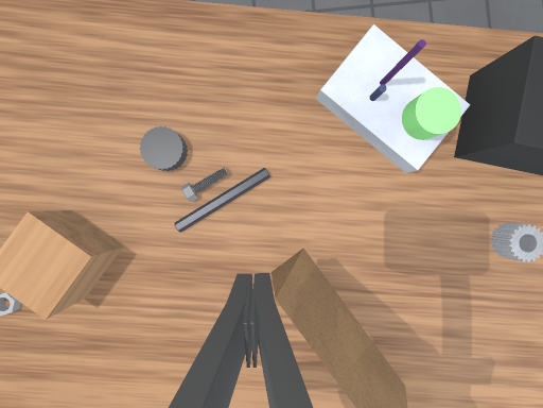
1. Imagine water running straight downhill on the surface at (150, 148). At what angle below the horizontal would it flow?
around 0 degrees
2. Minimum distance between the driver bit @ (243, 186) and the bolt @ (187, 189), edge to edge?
around 0.007 m
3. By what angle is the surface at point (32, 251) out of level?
around 0 degrees
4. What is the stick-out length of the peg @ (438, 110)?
around 0.023 m
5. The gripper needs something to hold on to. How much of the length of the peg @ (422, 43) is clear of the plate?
around 0.062 m
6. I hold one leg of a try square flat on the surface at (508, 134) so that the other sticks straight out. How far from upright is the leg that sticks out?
around 90 degrees
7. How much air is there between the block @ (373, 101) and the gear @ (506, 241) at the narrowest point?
around 0.087 m
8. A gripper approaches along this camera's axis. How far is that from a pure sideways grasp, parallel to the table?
around 88 degrees
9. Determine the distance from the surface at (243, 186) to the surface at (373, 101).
around 0.118 m
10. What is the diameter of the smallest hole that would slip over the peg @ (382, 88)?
around 0.005 m
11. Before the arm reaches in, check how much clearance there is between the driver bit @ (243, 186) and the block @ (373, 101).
around 0.070 m
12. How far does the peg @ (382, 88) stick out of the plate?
around 0.021 m
